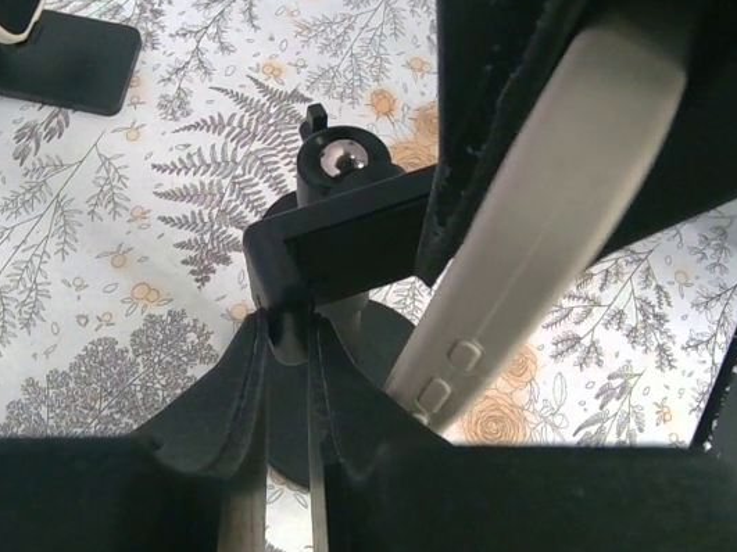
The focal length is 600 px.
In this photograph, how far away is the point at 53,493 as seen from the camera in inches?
1.23

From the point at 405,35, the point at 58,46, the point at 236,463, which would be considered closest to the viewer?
the point at 236,463

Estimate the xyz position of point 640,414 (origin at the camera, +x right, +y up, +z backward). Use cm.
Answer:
(16.5, -8.4, -38.8)

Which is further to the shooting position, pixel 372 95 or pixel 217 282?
pixel 372 95

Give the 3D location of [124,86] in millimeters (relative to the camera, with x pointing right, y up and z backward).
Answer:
(-164, 127, -380)

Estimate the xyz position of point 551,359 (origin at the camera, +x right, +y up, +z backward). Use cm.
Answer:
(11.2, -5.2, -38.7)

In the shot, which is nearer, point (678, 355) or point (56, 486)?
point (56, 486)

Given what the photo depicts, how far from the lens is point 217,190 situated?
37.6cm

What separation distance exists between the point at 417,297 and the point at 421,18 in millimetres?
224

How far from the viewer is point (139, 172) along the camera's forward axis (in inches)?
14.48

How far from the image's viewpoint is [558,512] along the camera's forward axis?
34 mm

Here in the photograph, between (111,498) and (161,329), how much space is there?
1.072 feet

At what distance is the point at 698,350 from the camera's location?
41.2 cm

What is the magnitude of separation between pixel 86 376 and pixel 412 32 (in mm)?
334

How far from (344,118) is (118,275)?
18.5 centimetres

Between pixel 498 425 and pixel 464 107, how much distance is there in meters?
0.319

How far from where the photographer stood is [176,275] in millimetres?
352

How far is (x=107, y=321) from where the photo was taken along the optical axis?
334 mm

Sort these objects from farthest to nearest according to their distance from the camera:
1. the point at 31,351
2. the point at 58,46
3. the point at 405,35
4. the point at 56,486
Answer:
the point at 405,35
the point at 58,46
the point at 31,351
the point at 56,486

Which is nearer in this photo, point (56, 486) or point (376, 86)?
point (56, 486)

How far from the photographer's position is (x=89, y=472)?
1.26 inches

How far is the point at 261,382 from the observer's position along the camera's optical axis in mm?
105
